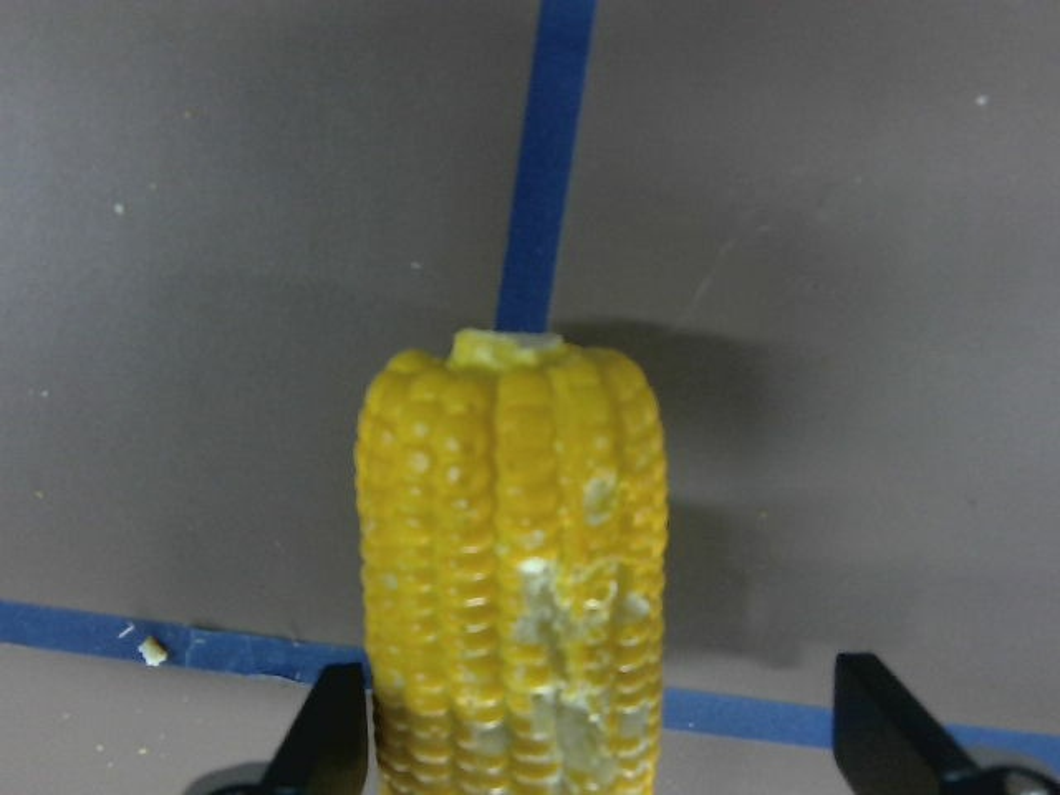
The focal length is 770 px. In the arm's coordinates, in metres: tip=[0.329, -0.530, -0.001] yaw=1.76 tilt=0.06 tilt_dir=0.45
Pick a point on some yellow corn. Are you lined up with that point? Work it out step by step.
Yellow corn: pixel (514, 462)
Spot straight below the gripper: (594, 676)
Error right in the picture ~ -0.014 m
Error up in the picture ~ 0.057 m
Picture right, in the arm's axes = (cos(yaw), sin(yaw)) = (cos(1.76), sin(1.76)) = (-0.188, 0.982)
Picture up, in the arm's axes = (-sin(yaw), cos(yaw)) = (-0.982, -0.188)
Move = error right * picture right + error up * picture up = -0.014 * (-0.188, 0.982) + 0.057 * (-0.982, -0.188) = (-0.053, -0.024) m
Goal = tip + move = (0.329, -0.530) + (-0.053, -0.024) = (0.276, -0.554) m
Length of the move = sqrt((-0.053)**2 + (-0.024)**2) = 0.058 m
Lined up (within 0.02 m)? 0.058 >= 0.02, so no
